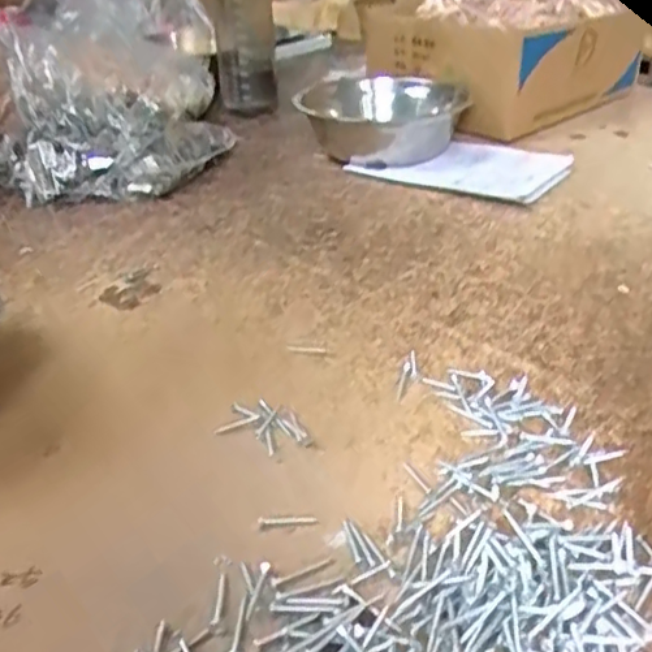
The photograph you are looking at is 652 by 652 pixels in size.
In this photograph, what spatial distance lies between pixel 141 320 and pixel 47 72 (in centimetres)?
40.4

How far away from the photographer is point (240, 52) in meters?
1.006

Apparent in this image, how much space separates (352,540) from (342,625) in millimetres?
54

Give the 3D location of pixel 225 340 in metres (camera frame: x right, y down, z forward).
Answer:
(-0.075, 0.010, 0.547)

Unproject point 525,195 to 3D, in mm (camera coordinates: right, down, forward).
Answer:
(209, -137, 756)

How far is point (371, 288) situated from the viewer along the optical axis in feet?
1.996

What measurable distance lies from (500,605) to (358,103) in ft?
2.322

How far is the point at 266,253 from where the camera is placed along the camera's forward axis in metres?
0.664

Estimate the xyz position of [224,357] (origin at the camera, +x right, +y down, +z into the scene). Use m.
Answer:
(-0.073, 0.022, 0.527)

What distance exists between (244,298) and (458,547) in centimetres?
29.4

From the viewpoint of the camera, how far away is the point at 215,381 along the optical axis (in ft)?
1.635

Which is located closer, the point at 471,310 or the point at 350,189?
the point at 471,310

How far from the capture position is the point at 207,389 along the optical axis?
0.489 m

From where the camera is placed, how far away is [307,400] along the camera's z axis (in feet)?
1.595

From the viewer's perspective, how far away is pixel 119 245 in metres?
0.689

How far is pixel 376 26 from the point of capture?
0.950 metres

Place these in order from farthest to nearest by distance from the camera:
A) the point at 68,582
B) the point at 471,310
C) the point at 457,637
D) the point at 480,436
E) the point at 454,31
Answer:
the point at 454,31 → the point at 471,310 → the point at 480,436 → the point at 68,582 → the point at 457,637

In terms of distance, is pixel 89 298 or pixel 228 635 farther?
pixel 89 298

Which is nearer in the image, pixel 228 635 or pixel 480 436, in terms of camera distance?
pixel 228 635

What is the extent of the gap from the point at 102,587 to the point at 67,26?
0.746 metres

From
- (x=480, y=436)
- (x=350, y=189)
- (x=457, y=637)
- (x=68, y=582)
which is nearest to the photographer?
(x=457, y=637)

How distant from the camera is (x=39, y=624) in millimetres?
351

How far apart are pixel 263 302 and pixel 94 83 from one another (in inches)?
18.27
